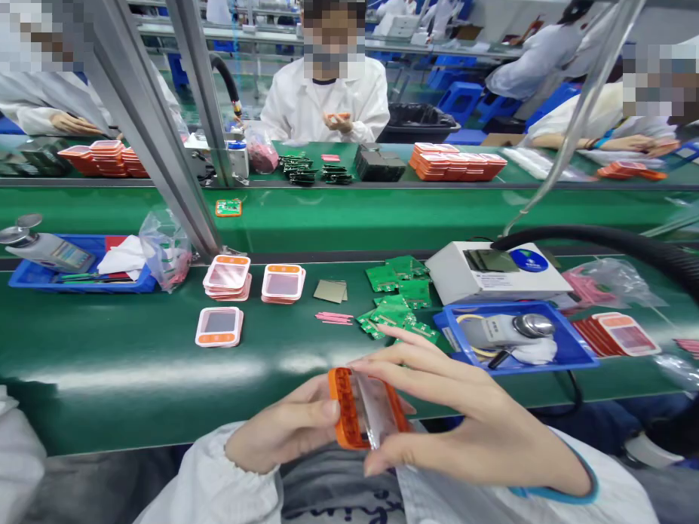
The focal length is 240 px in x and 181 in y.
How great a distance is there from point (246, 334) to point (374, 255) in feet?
1.125

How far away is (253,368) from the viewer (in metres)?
0.350

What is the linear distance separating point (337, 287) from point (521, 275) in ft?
1.001

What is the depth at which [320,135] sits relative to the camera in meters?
1.031

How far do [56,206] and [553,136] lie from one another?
179.0cm

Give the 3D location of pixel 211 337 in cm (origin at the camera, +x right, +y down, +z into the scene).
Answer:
(-21.2, 15.5, 33.5)

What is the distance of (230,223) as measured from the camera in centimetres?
80.0

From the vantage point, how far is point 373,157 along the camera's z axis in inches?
29.35

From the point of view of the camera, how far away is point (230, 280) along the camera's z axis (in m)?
0.363

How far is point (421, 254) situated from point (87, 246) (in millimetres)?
695

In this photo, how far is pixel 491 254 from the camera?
47.6cm

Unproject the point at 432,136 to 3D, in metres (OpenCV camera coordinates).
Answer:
(0.406, -0.854, 1.359)

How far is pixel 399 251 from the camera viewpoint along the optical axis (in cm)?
58.9

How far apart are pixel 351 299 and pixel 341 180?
47.7 centimetres

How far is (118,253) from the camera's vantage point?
35.7 centimetres

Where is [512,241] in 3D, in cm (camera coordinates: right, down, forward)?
(25.8, -4.4, 45.9)

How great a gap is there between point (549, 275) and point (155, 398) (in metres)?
0.666

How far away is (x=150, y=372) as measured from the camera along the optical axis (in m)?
0.310
